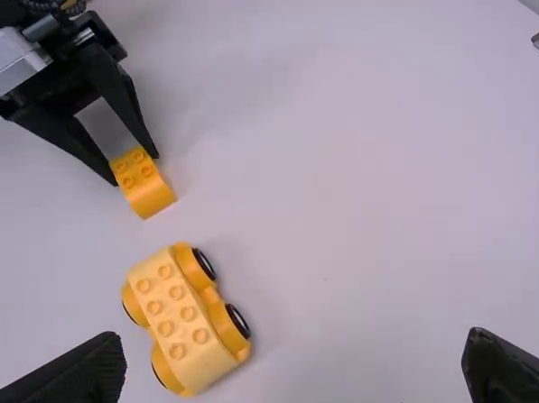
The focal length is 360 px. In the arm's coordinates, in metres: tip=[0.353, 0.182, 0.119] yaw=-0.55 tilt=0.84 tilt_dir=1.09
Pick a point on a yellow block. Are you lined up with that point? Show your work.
Yellow block: pixel (147, 193)
Where the gripper would land, going straight down: (310, 358)
Error right in the picture ~ -0.122 m
Error up in the picture ~ 0.119 m
Picture right, in the arm's axes = (cos(yaw), sin(yaw)) = (cos(-0.55), sin(-0.55)) = (0.853, -0.523)
Picture up, in the arm's axes = (-sin(yaw), cos(yaw)) = (0.523, 0.853)
Move = error right * picture right + error up * picture up = -0.122 * (0.853, -0.523) + 0.119 * (0.523, 0.853) = (-0.042, 0.165) m
New position = tip + move = (0.353, 0.182) + (-0.042, 0.165) = (0.311, 0.347) m
Length of the move = sqrt((-0.042)**2 + 0.165**2) = 0.170 m
Lined up (within 0.02 m)? 0.170 >= 0.02, so no
